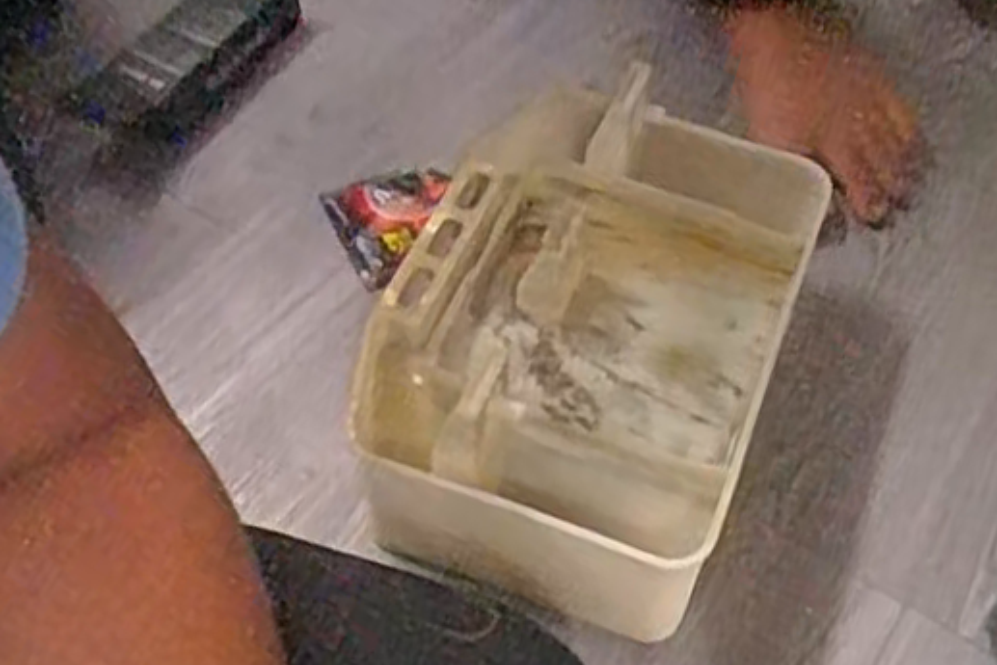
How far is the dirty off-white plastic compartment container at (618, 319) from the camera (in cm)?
58.1
